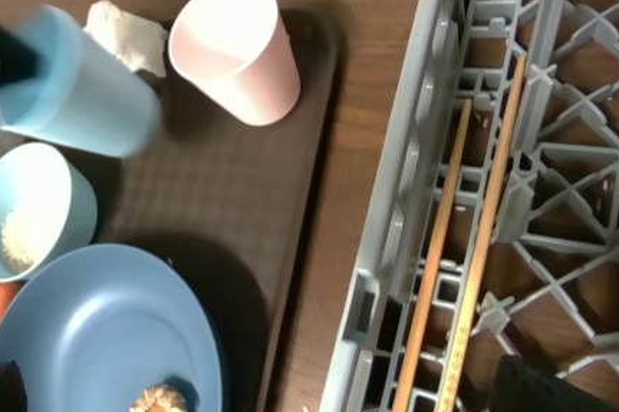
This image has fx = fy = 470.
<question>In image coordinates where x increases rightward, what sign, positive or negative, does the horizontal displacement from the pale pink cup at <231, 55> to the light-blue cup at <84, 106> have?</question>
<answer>negative</answer>
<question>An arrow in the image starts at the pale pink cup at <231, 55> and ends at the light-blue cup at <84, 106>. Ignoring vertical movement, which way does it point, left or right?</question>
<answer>left</answer>
